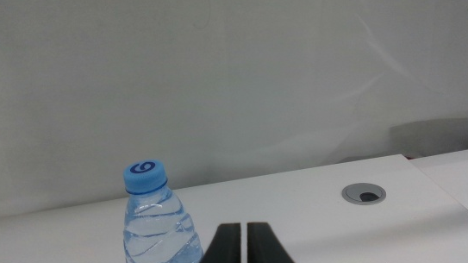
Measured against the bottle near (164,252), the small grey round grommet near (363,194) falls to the right in the image.
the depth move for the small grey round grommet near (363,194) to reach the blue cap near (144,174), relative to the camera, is closer
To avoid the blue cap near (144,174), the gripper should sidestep right.
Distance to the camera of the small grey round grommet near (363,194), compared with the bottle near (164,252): farther.
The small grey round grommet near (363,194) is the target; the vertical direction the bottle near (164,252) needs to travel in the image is up.
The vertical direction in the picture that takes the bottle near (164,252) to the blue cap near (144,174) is up.
